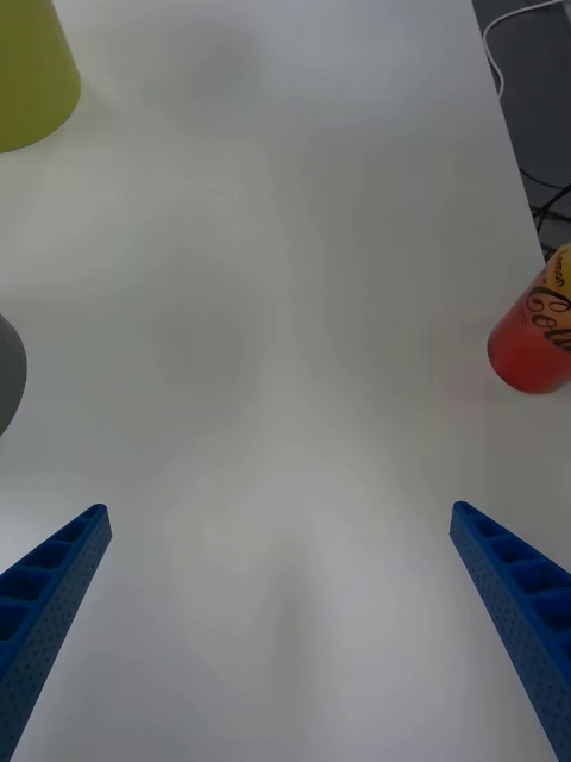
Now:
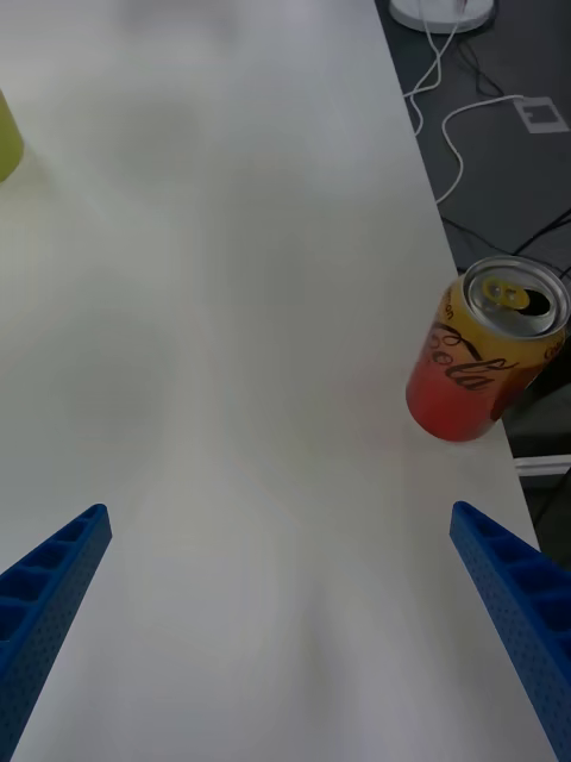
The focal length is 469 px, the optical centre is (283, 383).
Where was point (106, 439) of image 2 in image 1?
[205, 390]
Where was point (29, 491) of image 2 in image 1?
[139, 437]
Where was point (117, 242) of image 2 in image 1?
[191, 190]
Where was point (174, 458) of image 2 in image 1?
[271, 408]
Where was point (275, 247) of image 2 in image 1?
[351, 196]
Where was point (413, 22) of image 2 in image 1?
out of view
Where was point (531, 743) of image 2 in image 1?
out of view
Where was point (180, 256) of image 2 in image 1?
[256, 205]
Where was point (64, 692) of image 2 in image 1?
[196, 607]
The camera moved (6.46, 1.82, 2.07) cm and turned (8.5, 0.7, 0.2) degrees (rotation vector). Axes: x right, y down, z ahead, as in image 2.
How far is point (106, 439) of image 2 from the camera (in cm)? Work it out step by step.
In image 1: (205, 390)
Lens distortion: small
Without the rotation = (205, 390) rotated by (-8.5, -0.7, -0.2) degrees = (198, 461)
Parallax in x = 198 − 106 = 92 px
Pixels from centre = 198 − 283 = -85 px
Depth = (focal length × move right − pixels from centre × move ahead) ÷ parallax = (469 × 6.46 − (-85) × 2.07) ÷ 92 = (3029.74 − (-175.95)) ÷ 92 = 3205.69 ÷ 92 = 34.8 cm
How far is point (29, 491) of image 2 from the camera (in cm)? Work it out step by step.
In image 1: (139, 437)
Lens distortion: small
Without the rotation = (139, 437) rotated by (-8.5, -0.7, -0.2) degrees = (129, 510)
Parallax in x = 129 − 29 = 100 px
Pixels from centre = 129 − 283 = -154 px
Depth = (focal length × move right − pixels from centre × move ahead) ÷ parallax = (469 × 6.46 − (-154) × 2.07) ÷ 100 = (3029.74 − (-318.78)) ÷ 100 = 3348.52 ÷ 100 = 33.5 cm
